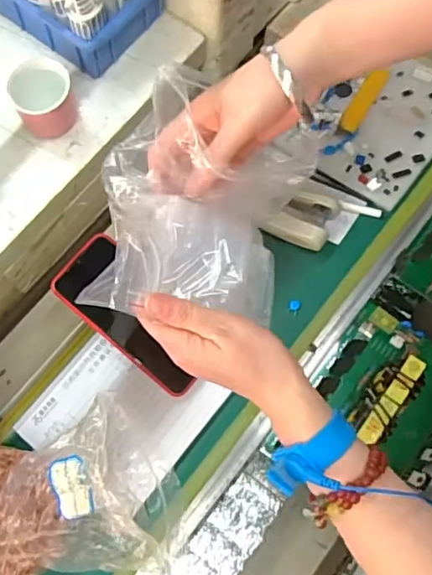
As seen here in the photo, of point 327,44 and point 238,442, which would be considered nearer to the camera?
point 327,44

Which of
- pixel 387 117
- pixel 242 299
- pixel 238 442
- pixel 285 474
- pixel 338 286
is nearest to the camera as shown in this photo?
pixel 285 474

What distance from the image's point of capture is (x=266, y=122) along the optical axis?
1.141ft

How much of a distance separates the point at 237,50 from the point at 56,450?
1.715 feet

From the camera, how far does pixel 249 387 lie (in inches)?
13.72

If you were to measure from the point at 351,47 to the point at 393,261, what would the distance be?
275mm

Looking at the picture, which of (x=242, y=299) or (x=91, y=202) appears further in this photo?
(x=91, y=202)

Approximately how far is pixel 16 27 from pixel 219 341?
48.7cm

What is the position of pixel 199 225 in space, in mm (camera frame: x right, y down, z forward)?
(-13, -42, 365)

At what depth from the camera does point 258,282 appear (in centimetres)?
39.3

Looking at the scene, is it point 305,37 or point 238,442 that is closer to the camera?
point 305,37

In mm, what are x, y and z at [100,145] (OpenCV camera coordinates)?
(-126, -153, 567)

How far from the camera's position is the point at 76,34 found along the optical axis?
1.731ft

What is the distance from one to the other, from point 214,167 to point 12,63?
1.238ft

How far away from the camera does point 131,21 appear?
0.567 meters

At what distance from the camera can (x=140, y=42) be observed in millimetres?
597

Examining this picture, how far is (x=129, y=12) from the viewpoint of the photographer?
21.89 inches

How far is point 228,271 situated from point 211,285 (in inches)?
0.67

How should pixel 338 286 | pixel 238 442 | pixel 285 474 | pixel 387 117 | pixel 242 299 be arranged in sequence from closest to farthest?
pixel 285 474 < pixel 242 299 < pixel 238 442 < pixel 338 286 < pixel 387 117

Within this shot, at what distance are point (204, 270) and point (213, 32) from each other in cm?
36.4

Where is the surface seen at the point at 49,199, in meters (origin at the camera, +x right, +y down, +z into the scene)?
(-0.174, -0.091, 0.540)

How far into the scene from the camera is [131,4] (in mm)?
555

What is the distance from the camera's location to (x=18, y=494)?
1.228 feet
